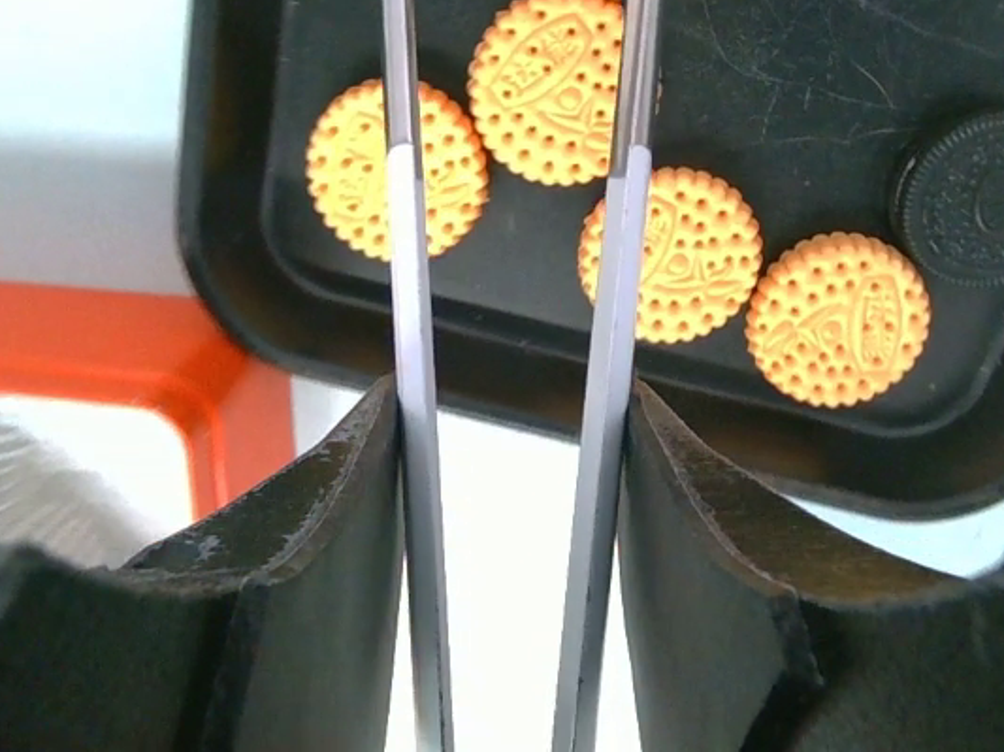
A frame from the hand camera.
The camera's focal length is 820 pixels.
To put the round orange cookie at (841, 308) at the image centre by sliding the object itself, should it move right or left?
Answer:
Left.
To check whether a tray fits between them, you run a ruler from the round orange cookie at (841, 308) toward the dark round cookie at (995, 181). Which way in the picture does it point, left or right?
Answer:
Right.
